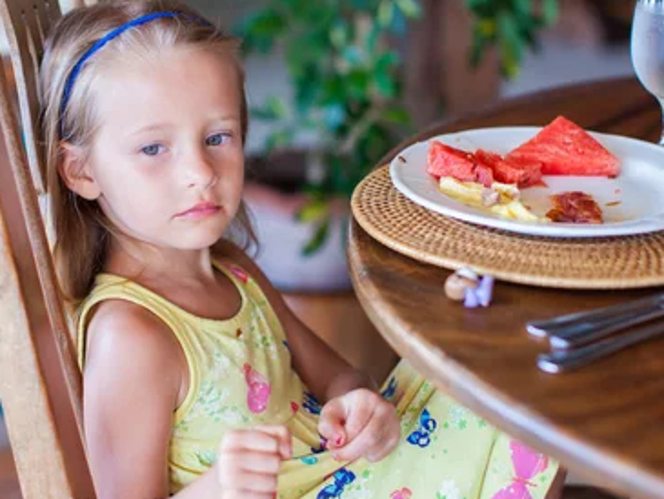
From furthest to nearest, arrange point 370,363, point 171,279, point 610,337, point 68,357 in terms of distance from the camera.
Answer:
point 370,363
point 171,279
point 68,357
point 610,337

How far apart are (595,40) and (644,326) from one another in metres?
5.09

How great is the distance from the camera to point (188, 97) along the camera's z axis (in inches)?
44.6

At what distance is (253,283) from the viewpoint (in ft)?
4.35

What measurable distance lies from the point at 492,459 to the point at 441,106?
194 cm

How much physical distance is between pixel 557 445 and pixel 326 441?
46cm

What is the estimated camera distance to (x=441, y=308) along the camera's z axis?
0.90 m

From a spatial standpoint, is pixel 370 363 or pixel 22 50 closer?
pixel 22 50

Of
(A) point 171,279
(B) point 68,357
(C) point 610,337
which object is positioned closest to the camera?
(C) point 610,337

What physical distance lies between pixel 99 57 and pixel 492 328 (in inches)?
19.7

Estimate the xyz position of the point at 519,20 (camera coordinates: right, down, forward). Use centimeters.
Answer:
(38, -47, 244)

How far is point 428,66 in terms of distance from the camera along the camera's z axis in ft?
10.5

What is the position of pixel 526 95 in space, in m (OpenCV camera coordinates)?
(0.25, -0.20, 1.53)

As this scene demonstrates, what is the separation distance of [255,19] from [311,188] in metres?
0.39

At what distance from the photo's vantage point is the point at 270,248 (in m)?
2.55

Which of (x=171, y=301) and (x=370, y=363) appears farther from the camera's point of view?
(x=370, y=363)

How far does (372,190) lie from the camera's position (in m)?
1.12

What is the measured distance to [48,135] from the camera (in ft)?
3.83

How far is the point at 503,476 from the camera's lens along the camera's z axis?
1.07m

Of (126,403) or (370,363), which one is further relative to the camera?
(370,363)

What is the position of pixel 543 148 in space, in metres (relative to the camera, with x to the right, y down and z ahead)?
(0.21, -0.10, 1.17)

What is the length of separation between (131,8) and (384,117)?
1.35 metres

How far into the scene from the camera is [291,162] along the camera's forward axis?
9.72 ft
